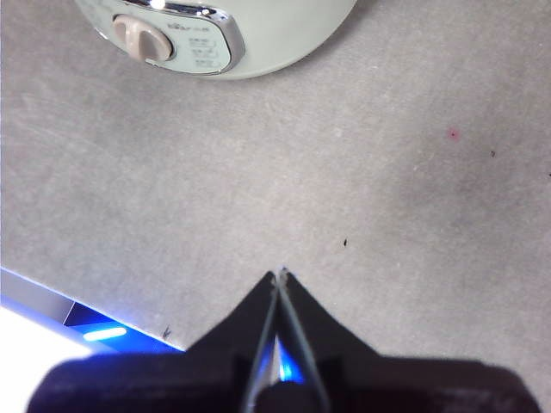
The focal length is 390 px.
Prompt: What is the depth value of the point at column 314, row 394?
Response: About 7.2 centimetres.

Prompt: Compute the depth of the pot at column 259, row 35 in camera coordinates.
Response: About 26.9 centimetres.

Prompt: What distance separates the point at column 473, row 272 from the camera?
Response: About 32.5 centimetres.

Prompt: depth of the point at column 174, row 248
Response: About 32.8 centimetres.

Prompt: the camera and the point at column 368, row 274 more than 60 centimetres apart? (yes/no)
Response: No.

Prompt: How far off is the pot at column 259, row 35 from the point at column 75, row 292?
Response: About 25.1 centimetres.

